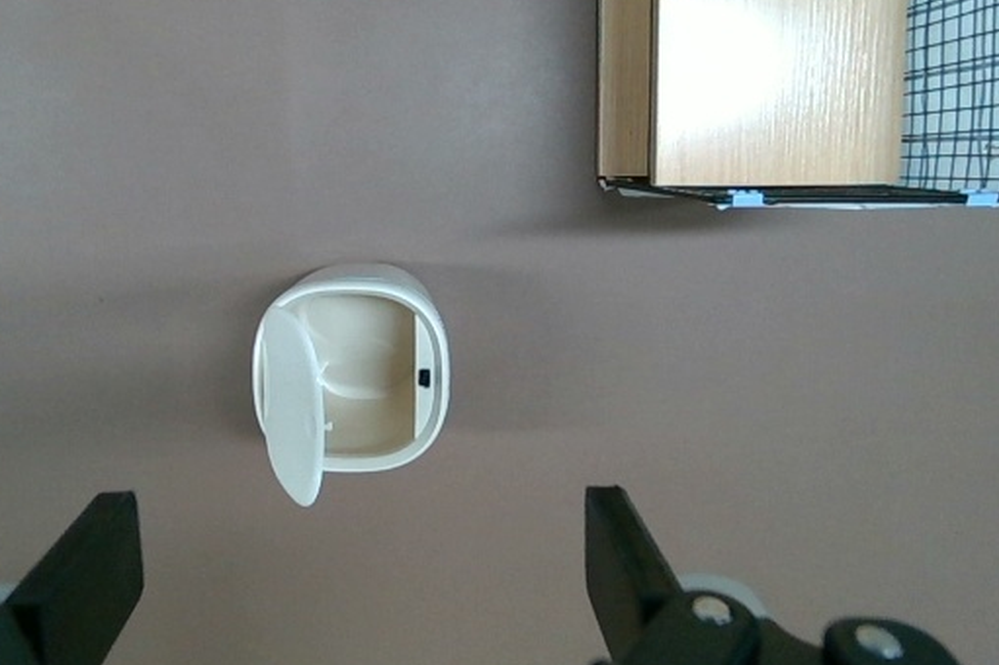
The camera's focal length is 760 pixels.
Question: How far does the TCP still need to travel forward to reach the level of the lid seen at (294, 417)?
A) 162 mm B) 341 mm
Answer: B) 341 mm

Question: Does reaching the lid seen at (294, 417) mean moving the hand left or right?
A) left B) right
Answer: A) left

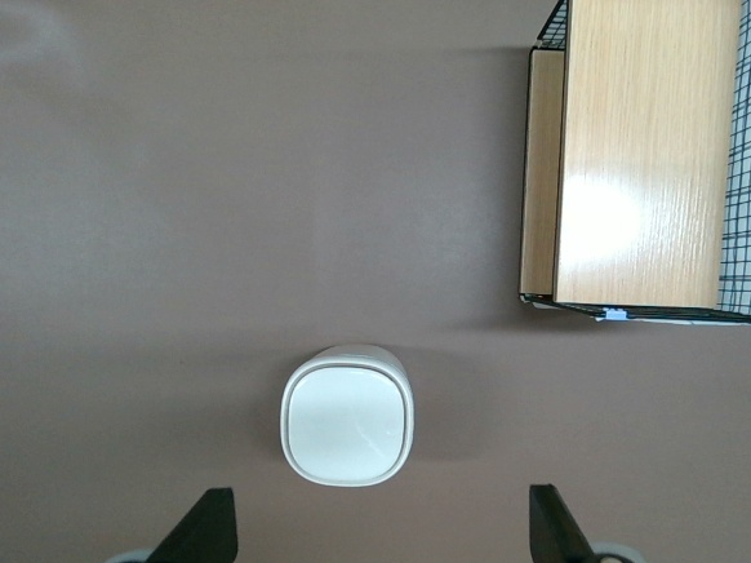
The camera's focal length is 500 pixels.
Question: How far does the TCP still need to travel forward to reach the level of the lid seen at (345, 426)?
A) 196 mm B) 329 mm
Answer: B) 329 mm

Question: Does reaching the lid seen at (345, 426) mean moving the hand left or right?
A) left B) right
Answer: A) left

